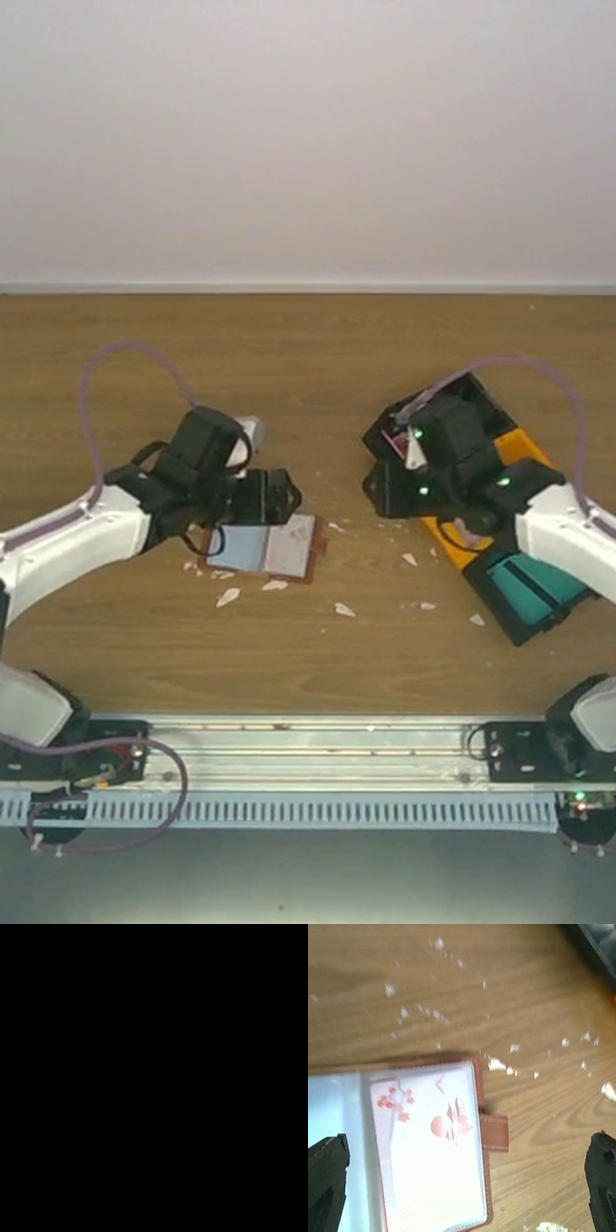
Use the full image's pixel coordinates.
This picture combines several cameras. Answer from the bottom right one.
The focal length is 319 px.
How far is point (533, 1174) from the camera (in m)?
0.22
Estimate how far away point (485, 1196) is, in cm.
18.5
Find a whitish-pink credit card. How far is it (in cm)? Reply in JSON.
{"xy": [428, 1143], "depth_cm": 17.3}
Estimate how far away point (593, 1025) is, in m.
0.26
